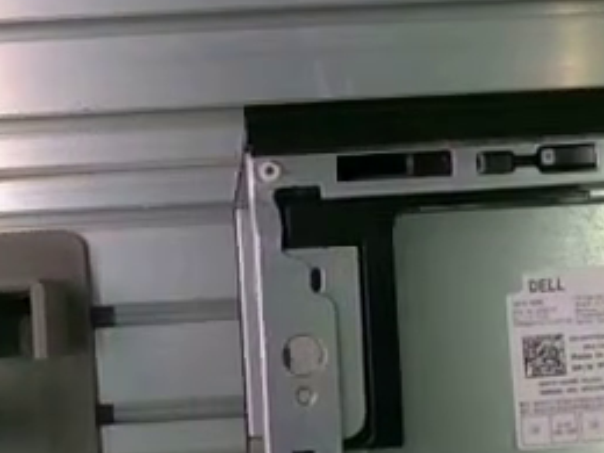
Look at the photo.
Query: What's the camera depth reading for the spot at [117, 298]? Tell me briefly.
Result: Depth: 36.8 cm.
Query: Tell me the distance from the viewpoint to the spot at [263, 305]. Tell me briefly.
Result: Roughly 20.3 cm from the viewpoint.
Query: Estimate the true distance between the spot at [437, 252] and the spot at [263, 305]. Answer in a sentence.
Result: It's about 4.6 cm.
